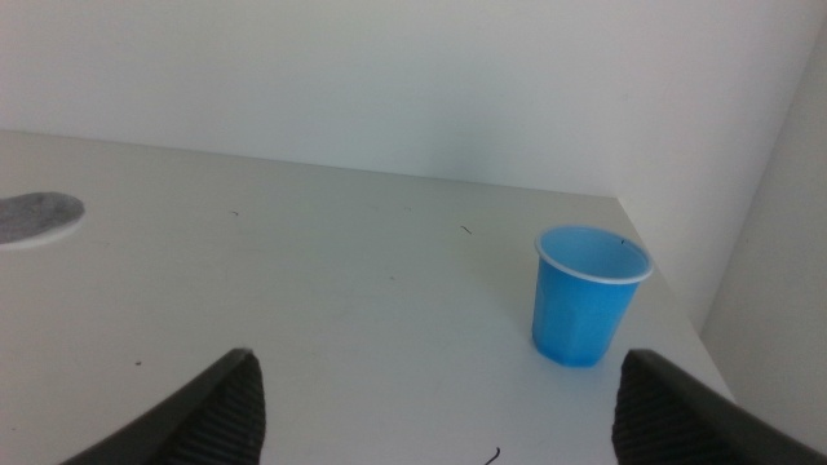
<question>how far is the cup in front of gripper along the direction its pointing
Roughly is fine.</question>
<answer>Close to 221 mm.</answer>
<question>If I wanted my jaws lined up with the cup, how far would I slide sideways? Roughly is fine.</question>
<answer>For the cup: 95 mm right.</answer>
